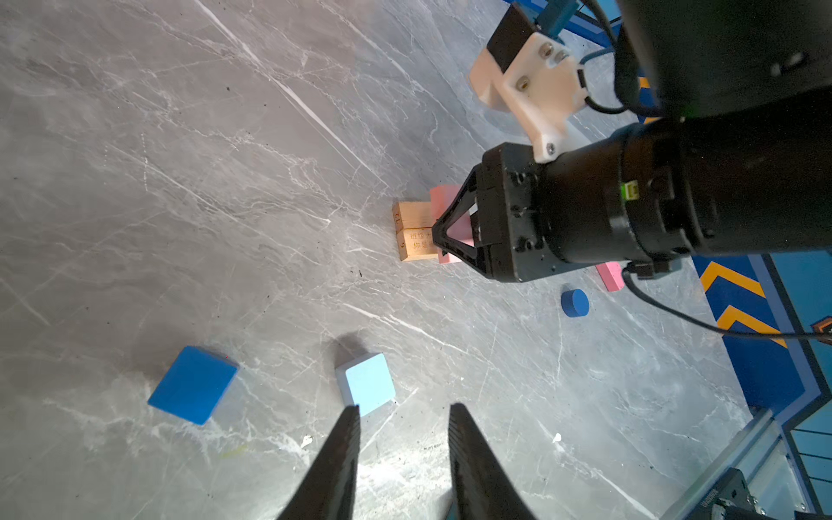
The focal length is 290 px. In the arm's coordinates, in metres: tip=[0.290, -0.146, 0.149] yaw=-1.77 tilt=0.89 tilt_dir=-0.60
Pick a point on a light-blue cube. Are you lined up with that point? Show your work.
Light-blue cube: at (365, 381)
Going straight down, the gripper lands at: (318, 391)
Error right in the image ≈ 0.024 m
Error up in the image ≈ 0.007 m
Image right, in the arm's axes = (cos(yaw), sin(yaw)) = (cos(-1.77), sin(-1.77)) = (-0.198, -0.980)
Image up, in the arm's axes = (-sin(yaw), cos(yaw)) = (0.980, -0.198)
Move = error right × image right + error up × image up = 0.024 × (-0.198, -0.980) + 0.007 × (0.980, -0.198) = (0.002, -0.025) m
New position = tip + move = (0.290, -0.146) + (0.002, -0.025) = (0.292, -0.171) m
Length of the move = √(0.002² + (-0.025)²) = 0.025 m
Lined up (within 0.02 m)? 0.025 ≥ 0.02, so no
